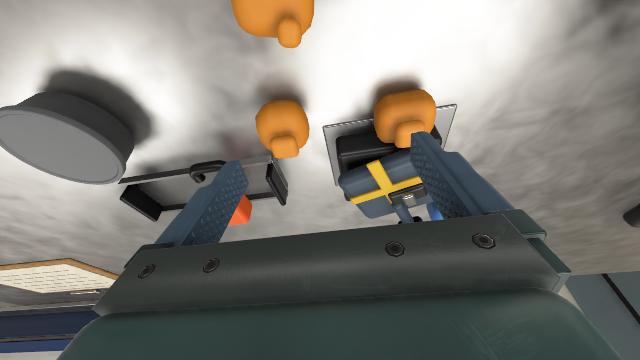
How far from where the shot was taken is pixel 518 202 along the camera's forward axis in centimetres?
49.3

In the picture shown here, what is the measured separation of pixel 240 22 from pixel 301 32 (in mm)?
54

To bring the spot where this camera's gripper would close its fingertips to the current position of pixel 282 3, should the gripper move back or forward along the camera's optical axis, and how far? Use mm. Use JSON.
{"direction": "forward", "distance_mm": 27}

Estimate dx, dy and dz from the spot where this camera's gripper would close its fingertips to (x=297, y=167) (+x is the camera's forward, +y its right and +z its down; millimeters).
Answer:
(241, -41, -8)

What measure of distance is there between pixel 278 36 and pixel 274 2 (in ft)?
0.075

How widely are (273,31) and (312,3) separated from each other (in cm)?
3.9

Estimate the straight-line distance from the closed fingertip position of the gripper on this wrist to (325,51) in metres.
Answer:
0.159

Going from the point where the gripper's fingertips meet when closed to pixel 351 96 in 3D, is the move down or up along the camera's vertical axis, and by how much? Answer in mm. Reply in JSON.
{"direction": "up", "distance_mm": 93}

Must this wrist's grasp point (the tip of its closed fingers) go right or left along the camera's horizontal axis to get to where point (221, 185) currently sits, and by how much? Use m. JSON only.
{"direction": "left", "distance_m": 0.058}

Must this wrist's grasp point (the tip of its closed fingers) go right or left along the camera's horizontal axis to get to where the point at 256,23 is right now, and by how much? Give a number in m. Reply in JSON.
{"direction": "left", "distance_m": 0.055}

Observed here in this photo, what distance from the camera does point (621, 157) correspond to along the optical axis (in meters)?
0.389

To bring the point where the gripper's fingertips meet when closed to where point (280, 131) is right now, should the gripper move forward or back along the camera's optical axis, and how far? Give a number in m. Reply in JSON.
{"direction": "forward", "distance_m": 0.114}

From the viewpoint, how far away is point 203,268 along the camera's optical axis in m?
0.064

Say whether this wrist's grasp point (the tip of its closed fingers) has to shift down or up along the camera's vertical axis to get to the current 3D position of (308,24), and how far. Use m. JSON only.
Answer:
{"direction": "up", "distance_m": 0.122}

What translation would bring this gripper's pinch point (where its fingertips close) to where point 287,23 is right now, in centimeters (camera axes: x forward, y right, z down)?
(2.7, -2.7, -10.9)

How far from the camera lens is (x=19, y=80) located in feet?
0.877

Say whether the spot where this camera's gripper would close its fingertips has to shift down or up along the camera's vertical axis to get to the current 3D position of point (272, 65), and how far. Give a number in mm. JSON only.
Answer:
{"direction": "up", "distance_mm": 116}

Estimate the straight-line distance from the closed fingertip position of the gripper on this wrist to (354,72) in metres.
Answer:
0.166

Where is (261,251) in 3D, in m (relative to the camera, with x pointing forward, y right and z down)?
(0.066, -0.017, 0.020)

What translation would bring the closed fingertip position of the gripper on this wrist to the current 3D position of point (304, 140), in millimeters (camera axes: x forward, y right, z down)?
(136, -22, -37)
